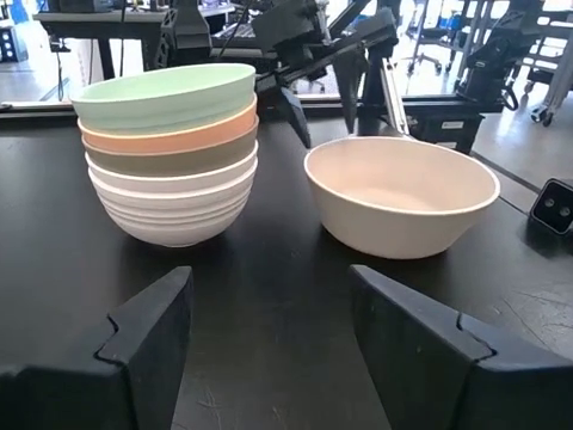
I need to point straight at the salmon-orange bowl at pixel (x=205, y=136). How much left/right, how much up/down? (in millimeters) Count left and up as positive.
(+34, +14)
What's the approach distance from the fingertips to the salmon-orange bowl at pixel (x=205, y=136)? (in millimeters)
196
